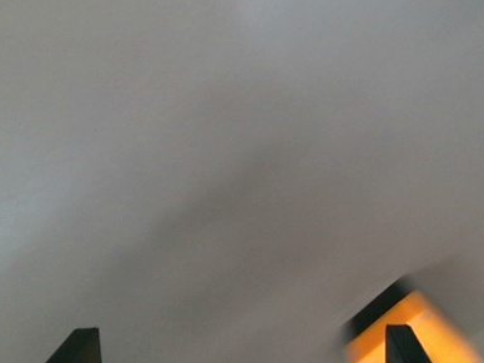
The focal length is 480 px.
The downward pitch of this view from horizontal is 72°.
